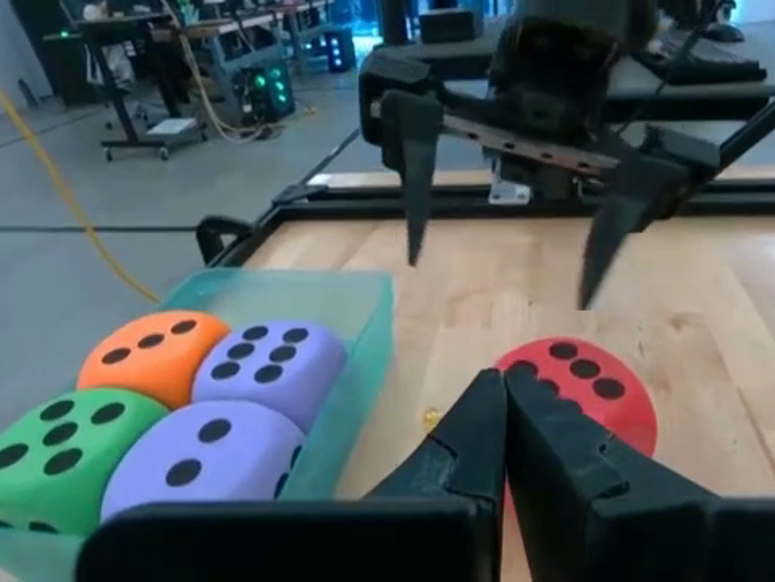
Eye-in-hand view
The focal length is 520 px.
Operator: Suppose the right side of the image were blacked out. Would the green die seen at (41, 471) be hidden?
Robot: no
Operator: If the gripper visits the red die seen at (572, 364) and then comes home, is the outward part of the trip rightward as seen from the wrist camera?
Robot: yes
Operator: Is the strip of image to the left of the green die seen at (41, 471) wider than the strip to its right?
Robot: no
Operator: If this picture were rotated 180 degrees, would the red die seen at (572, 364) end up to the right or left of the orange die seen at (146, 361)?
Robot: left
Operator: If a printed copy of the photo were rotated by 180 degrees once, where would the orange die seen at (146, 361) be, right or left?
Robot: right
